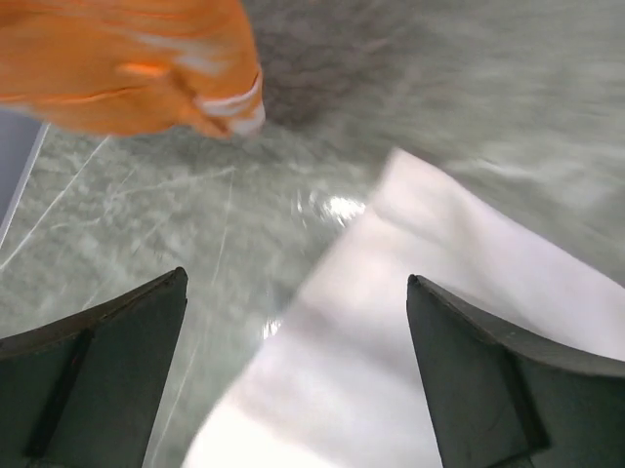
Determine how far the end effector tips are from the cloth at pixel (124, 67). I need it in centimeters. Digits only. 9.4
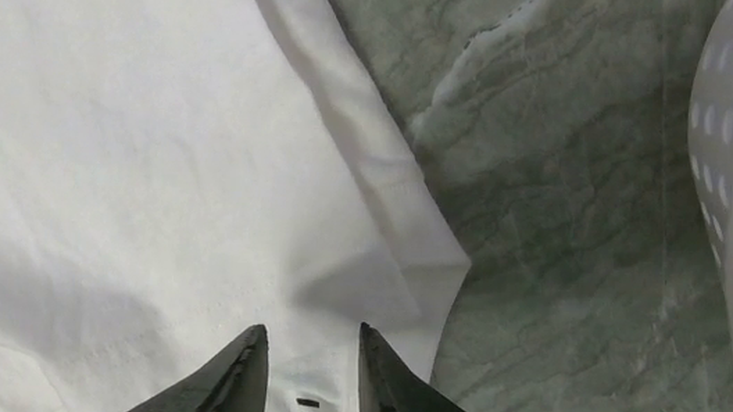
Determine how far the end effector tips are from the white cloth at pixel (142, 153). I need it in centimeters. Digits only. 7.4
